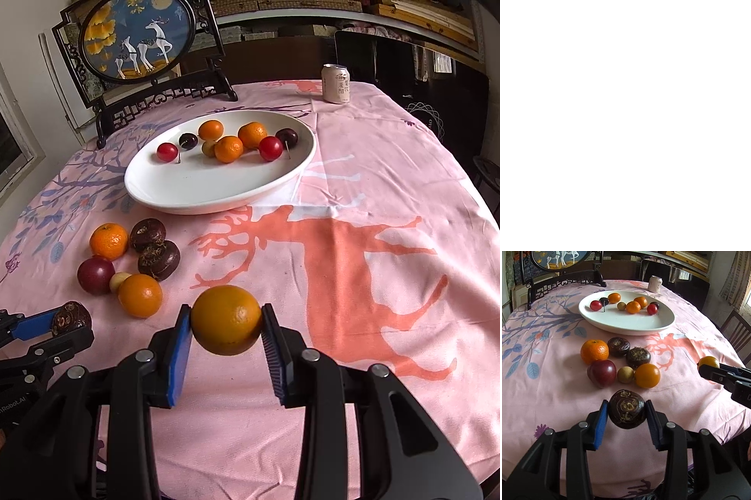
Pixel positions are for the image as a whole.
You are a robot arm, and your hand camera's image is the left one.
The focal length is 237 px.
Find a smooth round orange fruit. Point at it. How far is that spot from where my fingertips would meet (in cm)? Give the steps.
Where the fingertips would meet: at (230, 316), depth ≈ 12.9 cm
Smooth round orange fruit: at (226, 320), depth ≈ 10.6 cm
Forward = object depth − fingertip depth = 10.6 − 12.9 = -2.3 cm
Right of the fingertips ≈ -0.2 cm
Down from the fingertips ≈ -0.5 cm
Distance = √(forward² + right² + down²) = √((-2.3)² + (-0.2)² + (-0.5)²) = 2.4 cm
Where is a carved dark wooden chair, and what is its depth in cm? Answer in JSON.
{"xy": [162, 100], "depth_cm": 53.6}
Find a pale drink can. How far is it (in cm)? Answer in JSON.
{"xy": [337, 83], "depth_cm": 37.1}
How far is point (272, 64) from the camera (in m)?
0.902
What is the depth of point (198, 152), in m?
0.334
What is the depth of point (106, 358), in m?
0.167
